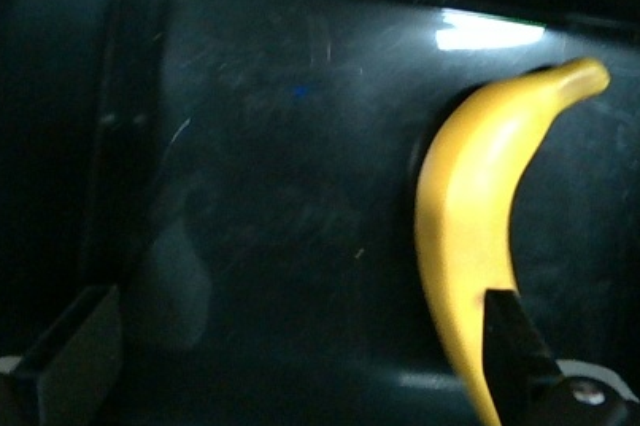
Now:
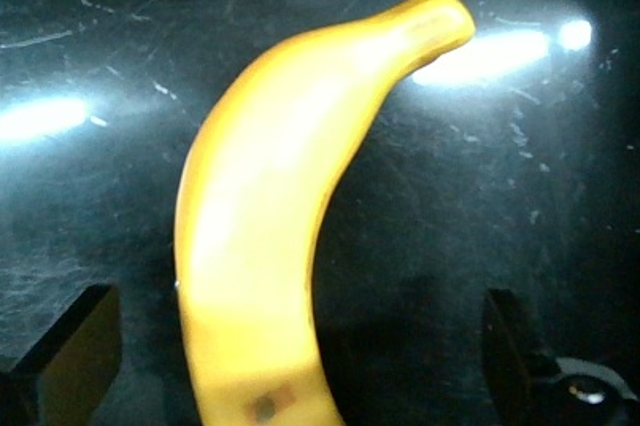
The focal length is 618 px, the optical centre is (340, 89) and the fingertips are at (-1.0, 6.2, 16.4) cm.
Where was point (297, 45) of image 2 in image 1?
[507, 90]
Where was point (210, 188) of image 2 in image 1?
[458, 167]
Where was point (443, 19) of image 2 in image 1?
[592, 77]
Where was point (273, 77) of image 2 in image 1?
[496, 108]
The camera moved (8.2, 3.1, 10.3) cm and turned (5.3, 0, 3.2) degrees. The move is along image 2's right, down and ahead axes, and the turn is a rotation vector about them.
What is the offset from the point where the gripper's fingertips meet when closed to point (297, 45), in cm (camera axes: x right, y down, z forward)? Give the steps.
In image 1: (507, 90)
Lens distortion: small
With the camera's turn undone = (507, 90) rotated by (-5.3, 0, -3.2) degrees = (509, 138)
Parallax in x = 509 − 297 = 212 px
Pixels from centre = 509 − 340 = 169 px
Depth = (focal length × move right − pixels from centre × move ahead) ÷ parallax = (618 × 8.2 − 169 × 10.3) ÷ 212 = (5067.6 − 1740.7) ÷ 212 = 3326.9 ÷ 212 = 15.7 cm
Right of the camera = (x − centre x) × depth ÷ focal length = (297 − 340) × 15.7 ÷ 618 = -1.1 cm
Down from the camera = (y − centre y) × depth ÷ focal length = (45 − 89) × 15.7 ÷ 618 = -1.1 cm
From the fingertips = (right, down, depth) − fingertips = (-1.1, -1.1, 15.7) − (-1.0, 6.2, 16.4) = (-0.1, -7.3, -0.7) cm
If I closed now, would that point be between the fingertips? no
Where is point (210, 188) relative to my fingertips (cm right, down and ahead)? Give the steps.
In image 1: (458, 167)
Lens distortion: small
With the camera's turn undone = (458, 167) rotated by (-5.3, 0, -3.2) degrees = (466, 219)
Parallax in x = 466 − 210 = 256 px
Pixels from centre = 466 − 340 = 126 px
Depth = (focal length × move right − pixels from centre × move ahead) ÷ parallax = (618 × 8.2 − 126 × 10.3) ÷ 256 = (5067.6 − 1297.8) ÷ 256 = 3769.8 ÷ 256 = 14.7 cm
Right of the camera = (x − centre x) × depth ÷ focal length = (210 − 340) × 14.7 ÷ 618 = -3.1 cm
Down from the camera = (y − centre y) × depth ÷ focal length = (188 − 89) × 14.7 ÷ 618 = 2.4 cm
From the fingertips = (right, down, depth) − fingertips = (-3.1, 2.4, 14.7) − (-1.0, 6.2, 16.4) = (-2.1, -3.8, -1.7) cm
If I closed now, would that point be between the fingertips? no
